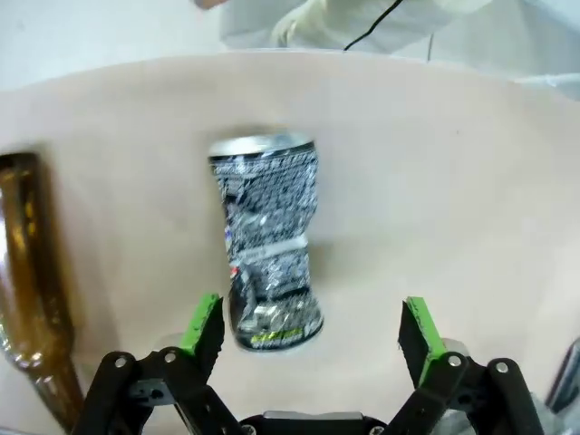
What distance separates the spot at (476, 322) from the camera?
That's 25.2 cm.
Tell me the distance between the spot at (364, 357) and the spot at (476, 322).
Straight line: 11.2 cm.
If I'm looking through this camera, how far away is the spot at (294, 190)?
Looks like 15.2 cm.
Next, the distance between the spot at (294, 190) and the spot at (560, 335).
~41.6 cm
From where this photo was taken, how far away is the spot at (560, 335)?
The camera is 30.5 cm from the spot at (560, 335).
In the actual world, the spot at (526, 312) is how far from the spot at (287, 395)?
~25.3 cm
Is the spot at (287, 395) in excess of 15 cm from the lens?
Yes.
